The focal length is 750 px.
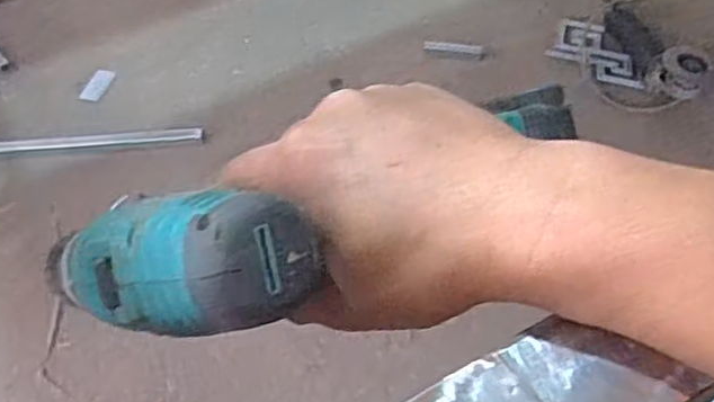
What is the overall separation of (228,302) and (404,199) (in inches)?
2.66

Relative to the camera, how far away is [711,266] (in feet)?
0.722

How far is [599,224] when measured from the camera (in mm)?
229

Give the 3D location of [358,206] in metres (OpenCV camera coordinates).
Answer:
(0.001, 0.002, 0.251)

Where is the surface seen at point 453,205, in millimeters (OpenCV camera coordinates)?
(32, 1, 244)

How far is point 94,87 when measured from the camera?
1.436 metres

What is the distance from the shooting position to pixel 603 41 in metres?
1.429

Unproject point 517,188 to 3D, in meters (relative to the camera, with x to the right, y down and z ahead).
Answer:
(0.052, -0.004, 0.241)

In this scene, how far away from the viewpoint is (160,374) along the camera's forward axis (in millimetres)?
1042

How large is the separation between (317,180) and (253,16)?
1372 mm

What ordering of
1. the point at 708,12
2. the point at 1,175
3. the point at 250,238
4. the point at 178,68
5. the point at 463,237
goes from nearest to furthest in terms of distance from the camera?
the point at 250,238, the point at 463,237, the point at 1,175, the point at 178,68, the point at 708,12

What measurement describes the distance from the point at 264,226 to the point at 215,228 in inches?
0.57

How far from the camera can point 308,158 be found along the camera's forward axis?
0.262 meters

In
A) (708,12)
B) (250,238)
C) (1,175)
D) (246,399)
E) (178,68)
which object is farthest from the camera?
(708,12)

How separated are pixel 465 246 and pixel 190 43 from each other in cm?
134.8

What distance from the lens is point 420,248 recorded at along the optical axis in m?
0.246

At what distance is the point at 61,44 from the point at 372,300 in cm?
145.6

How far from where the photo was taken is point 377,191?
0.249 m

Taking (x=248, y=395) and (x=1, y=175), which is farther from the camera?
(x=1, y=175)

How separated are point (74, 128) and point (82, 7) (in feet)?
1.200

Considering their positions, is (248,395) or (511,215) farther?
(248,395)

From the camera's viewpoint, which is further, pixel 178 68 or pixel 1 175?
pixel 178 68

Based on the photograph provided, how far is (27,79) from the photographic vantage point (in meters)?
1.469
